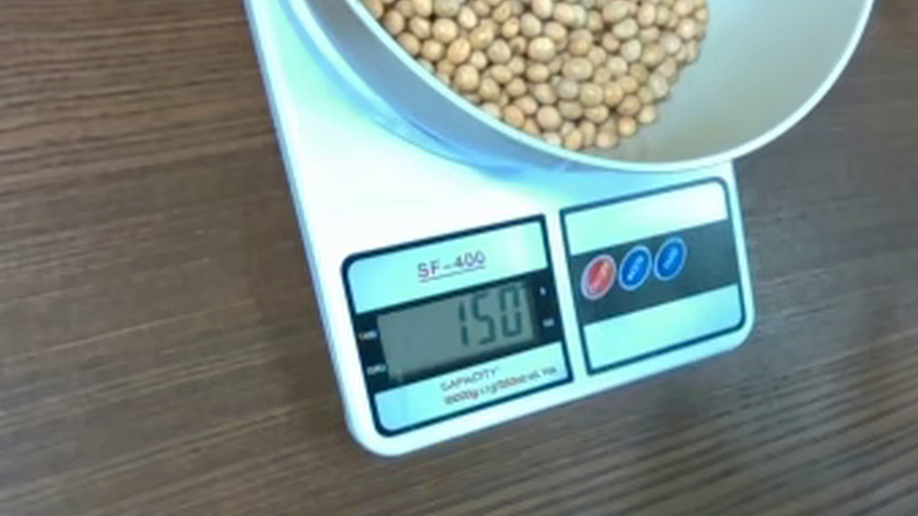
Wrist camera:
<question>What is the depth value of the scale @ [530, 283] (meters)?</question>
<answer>About 0.280 m from the camera.</answer>
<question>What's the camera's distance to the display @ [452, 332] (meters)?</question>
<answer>About 0.270 m from the camera.</answer>
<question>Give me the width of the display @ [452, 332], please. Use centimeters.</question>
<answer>Maybe 2.0 cm.</answer>
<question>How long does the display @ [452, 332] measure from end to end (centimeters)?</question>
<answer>I'd put the display @ [452, 332] at 4.8 cm.</answer>
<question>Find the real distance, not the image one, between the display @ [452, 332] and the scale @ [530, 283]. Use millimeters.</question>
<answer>Roughly 30 mm in a straight line.</answer>
